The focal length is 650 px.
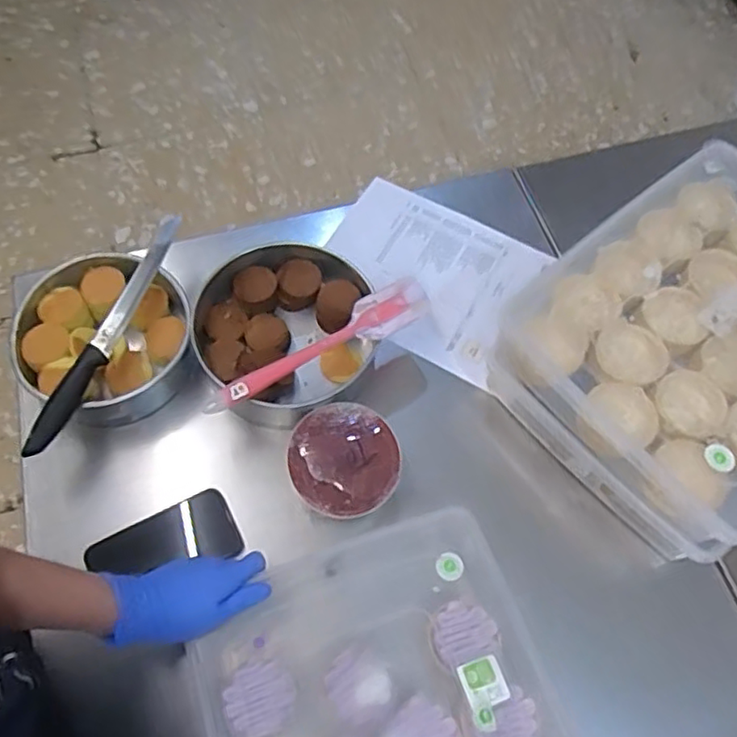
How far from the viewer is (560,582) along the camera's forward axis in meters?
0.702

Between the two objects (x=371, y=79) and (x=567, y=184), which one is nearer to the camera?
(x=567, y=184)

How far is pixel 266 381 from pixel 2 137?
167.2 centimetres

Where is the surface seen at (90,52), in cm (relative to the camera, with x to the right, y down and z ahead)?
(-87.0, -98.7, 193.5)

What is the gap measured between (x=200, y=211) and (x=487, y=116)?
35.35 inches

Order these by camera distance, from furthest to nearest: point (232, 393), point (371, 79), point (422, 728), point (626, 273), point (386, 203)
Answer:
point (371, 79)
point (386, 203)
point (626, 273)
point (232, 393)
point (422, 728)

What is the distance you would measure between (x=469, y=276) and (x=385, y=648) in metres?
0.436

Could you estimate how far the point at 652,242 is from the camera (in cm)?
71.8

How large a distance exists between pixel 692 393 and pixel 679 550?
0.151 metres

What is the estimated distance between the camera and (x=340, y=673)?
0.587 meters

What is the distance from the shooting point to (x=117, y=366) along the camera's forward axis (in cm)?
70.8

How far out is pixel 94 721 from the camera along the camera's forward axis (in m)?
0.590

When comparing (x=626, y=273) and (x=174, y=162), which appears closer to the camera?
(x=626, y=273)

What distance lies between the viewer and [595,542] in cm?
71.4

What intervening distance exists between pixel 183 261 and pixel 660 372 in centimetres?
56.7

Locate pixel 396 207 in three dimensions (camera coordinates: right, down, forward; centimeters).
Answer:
(3.5, -20.9, 83.9)

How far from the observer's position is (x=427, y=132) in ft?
6.352

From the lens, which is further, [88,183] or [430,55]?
[430,55]

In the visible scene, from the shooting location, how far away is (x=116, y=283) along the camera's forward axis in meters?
0.731

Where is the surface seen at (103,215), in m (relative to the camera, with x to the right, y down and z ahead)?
(-0.735, -0.426, 1.736)

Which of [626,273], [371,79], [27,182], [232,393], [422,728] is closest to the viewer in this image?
[422,728]

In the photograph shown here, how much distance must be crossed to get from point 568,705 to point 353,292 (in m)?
0.463

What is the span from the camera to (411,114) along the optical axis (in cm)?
187.2
